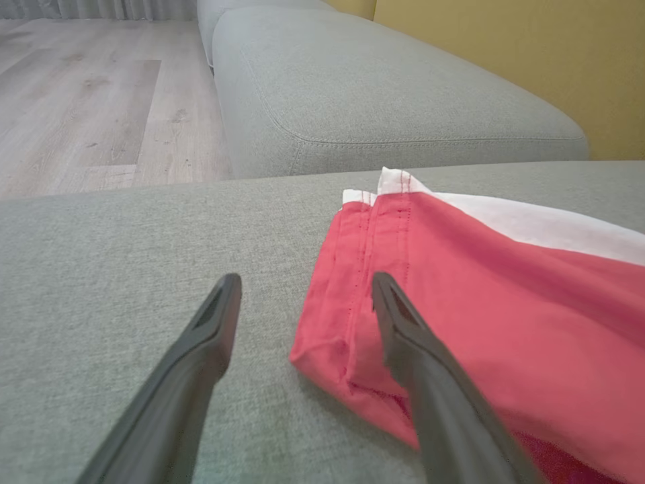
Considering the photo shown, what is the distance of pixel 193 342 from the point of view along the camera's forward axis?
7.5 cm

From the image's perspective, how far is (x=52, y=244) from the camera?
0.164 meters

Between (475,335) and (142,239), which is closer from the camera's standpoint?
(475,335)

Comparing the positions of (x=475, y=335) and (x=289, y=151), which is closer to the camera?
(x=475, y=335)

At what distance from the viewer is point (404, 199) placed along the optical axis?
200 millimetres

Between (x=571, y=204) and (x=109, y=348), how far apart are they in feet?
1.017

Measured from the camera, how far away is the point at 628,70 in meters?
0.545

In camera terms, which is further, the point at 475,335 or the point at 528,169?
the point at 528,169

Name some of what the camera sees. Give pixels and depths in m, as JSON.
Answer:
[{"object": "yellow wall", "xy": [547, 60], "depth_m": 0.670}]

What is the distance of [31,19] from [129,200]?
356.7 centimetres

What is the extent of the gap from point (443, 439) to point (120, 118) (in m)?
1.435

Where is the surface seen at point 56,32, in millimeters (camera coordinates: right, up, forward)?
(-1793, 1420, 2099)

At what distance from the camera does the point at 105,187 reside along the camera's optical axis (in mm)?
847

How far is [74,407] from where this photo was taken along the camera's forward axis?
0.338 feet

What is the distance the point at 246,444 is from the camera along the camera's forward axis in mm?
101

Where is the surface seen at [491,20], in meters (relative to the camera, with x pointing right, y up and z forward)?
(0.394, 0.518, 0.791)

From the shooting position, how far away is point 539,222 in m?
0.184

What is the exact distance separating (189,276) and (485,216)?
16.2cm
